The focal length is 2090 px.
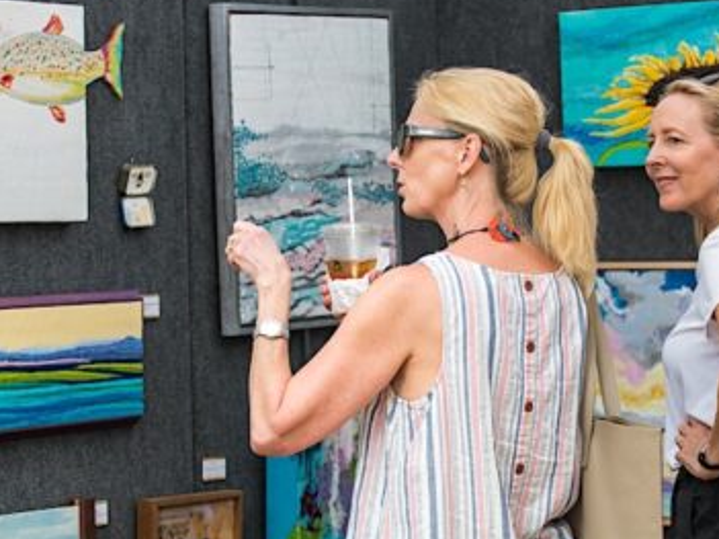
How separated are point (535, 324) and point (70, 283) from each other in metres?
2.03

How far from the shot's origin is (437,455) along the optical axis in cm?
280

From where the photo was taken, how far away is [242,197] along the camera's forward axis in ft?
16.5

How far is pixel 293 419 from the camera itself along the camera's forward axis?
9.06 ft

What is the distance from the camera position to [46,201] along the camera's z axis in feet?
15.2

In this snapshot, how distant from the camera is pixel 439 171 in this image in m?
2.94

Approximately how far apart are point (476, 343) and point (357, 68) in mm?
2518

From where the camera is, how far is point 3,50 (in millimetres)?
4516

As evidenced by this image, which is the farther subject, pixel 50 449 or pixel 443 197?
pixel 50 449

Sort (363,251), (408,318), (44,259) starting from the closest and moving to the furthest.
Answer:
(408,318)
(363,251)
(44,259)

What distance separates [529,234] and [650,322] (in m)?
2.48

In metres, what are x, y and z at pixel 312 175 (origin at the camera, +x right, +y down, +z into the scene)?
(-0.12, -0.23, 5.14)

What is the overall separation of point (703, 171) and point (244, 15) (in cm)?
170

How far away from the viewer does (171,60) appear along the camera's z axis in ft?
16.2

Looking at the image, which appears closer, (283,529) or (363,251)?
(363,251)

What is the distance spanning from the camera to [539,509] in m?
2.91

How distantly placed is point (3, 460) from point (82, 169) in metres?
0.67

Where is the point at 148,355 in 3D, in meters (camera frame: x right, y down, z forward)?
(-0.49, 0.20, 4.87)

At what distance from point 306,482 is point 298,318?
0.41 meters

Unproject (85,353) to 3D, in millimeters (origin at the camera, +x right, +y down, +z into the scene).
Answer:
(-611, 188, 4684)

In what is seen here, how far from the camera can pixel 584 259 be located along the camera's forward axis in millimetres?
3007

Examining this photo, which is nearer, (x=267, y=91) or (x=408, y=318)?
(x=408, y=318)

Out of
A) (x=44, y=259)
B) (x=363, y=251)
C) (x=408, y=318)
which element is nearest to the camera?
(x=408, y=318)
